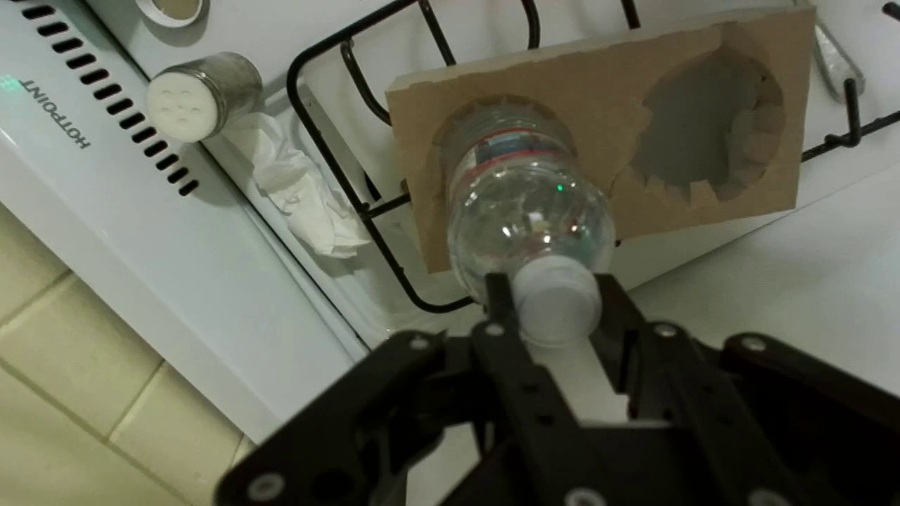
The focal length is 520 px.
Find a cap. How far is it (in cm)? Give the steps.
Location: (554, 283)
Edges: (548, 256), (567, 344)
Size in pixels = sqrt((567 - 548)**2 + (344 - 256)**2) = 90 px
Actual size ~ 2.7 cm
Depth = focal length * actual size / size in pixels = 520 * 2.7 / 90 = 15.6 cm
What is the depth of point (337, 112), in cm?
38.0
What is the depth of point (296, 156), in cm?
39.6
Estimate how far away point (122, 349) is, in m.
0.34
